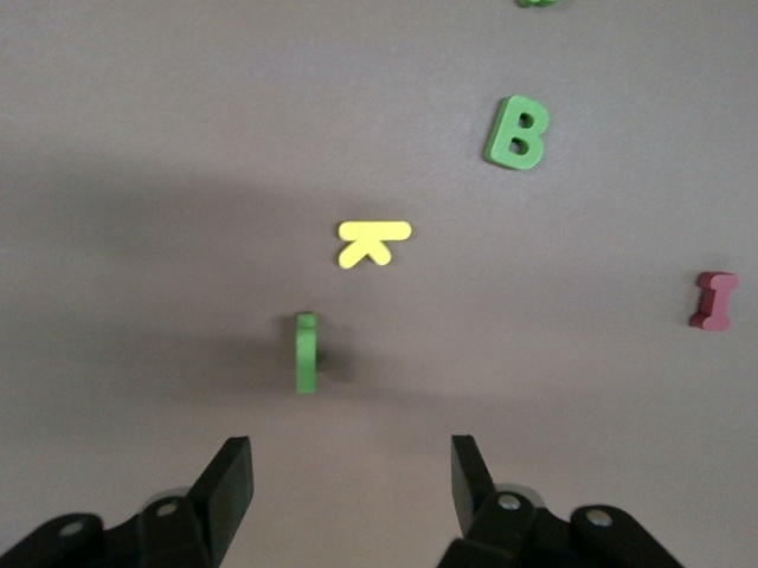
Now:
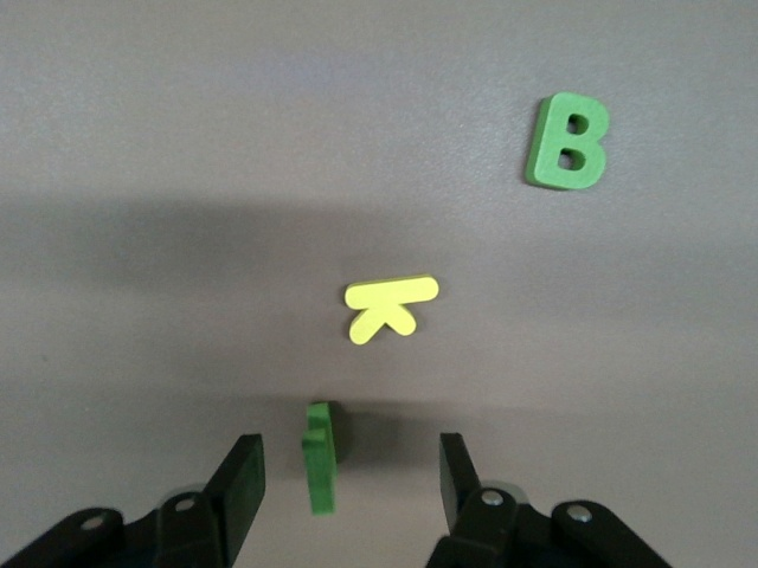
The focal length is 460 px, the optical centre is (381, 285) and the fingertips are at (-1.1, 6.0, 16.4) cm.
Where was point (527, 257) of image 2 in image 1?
[479, 217]
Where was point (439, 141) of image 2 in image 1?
[424, 119]
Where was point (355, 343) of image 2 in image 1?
[342, 268]
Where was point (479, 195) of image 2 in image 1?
[448, 165]
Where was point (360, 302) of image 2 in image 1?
[350, 235]
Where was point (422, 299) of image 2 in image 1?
[397, 239]
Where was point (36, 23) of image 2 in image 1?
out of view
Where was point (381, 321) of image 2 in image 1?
[364, 252]
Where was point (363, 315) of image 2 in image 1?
[350, 246]
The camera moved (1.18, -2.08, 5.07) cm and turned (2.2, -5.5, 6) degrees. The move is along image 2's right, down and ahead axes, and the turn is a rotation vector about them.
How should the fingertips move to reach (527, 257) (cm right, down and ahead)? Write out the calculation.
In image 1: (479, 217)
Lens distortion: small
Without the rotation = (479, 217) rotated by (-2.2, 5.5, -6) degrees = (519, 221)
Parallax in y = 221 - 257 = -36 px
Pixels from centre = 221 - 285 = -64 px
Depth = (focal length × move down - pixels from centre × move ahead) / parallax = (460 × (-2.08) - (-64) × 5.07) / (-36) = (-956.8 - (-324.48)) / (-36) = -632.32 / (-36) = 17.6 cm
Right of the camera = (x - centre x) × depth / focal length = (527 - 381) × 17.6 / 460 = 5.6 cm
Down from the camera = (y - centre y) × depth / focal length = (257 - 285) × 17.6 / 460 = -1.1 cm
From the fingertips = (right, down, depth) - fingertips = (5.6, -1.1, 17.6) - (-1.1, 6.0, 16.4) = (6.7, -7.1, 1.2) cm
Would closing now pinch that exact spot? no
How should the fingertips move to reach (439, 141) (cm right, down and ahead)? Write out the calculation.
In image 1: (424, 119)
Lens distortion: small
Without the rotation = (424, 119) rotated by (-2.2, 5.5, -6) degrees = (451, 131)
Parallax in x = 451 - 439 = 12 px
Pixels from centre = 451 - 381 = 70 px
Depth = (focal length × move right - pixels from centre × move ahead) / parallax = (460 × 1.18 - 70 × 5.07) / 12 = (542.8 - 354.9) / 12 = 187.9 / 12 = 15.7 cm
Right of the camera = (x - centre x) × depth / focal length = (439 - 381) × 15.7 / 460 = 2.0 cm
Down from the camera = (y - centre y) × depth / focal length = (141 - 285) × 15.7 / 460 = -4.9 cm
From the fingertips = (right, down, depth) - fingertips = (2.0, -4.9, 15.7) - (-1.1, 6.0, 16.4) = (3.1, -10.9, -0.7) cm
Would closing now pinch that exact spot? no
